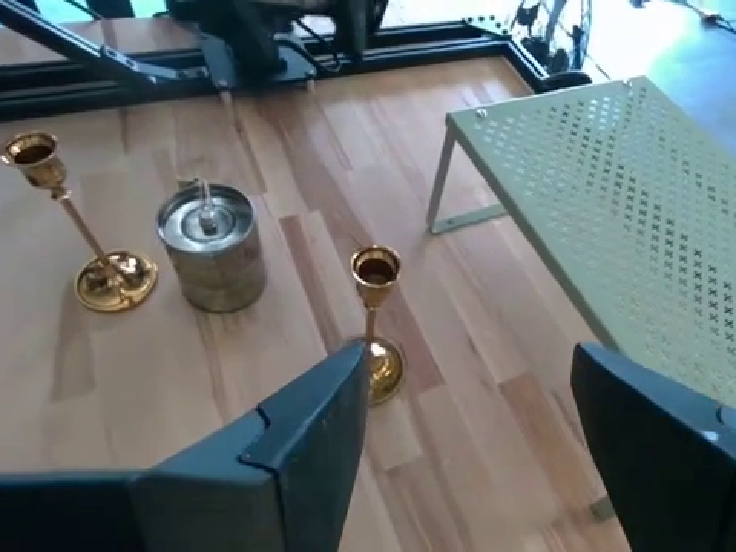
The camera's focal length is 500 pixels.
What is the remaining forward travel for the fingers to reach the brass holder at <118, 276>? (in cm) 31.0 centimeters
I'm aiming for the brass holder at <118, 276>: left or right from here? left
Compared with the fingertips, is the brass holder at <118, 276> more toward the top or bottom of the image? top
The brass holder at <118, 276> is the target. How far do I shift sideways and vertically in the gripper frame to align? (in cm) left: 28.9 centimeters, down: 9.8 centimeters
